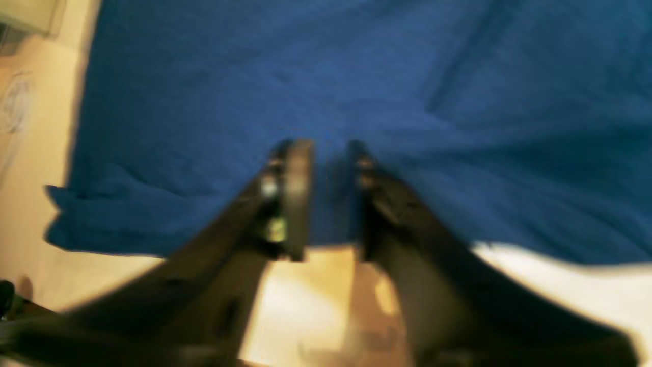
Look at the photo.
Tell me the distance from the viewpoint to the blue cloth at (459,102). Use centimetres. 19.6
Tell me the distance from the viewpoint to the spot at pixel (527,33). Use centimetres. 18.3
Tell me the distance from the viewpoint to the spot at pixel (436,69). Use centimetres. 20.5
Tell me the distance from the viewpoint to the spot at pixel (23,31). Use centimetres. 54.0
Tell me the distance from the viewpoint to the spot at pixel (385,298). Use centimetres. 20.6
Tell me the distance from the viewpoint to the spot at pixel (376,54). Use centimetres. 22.5
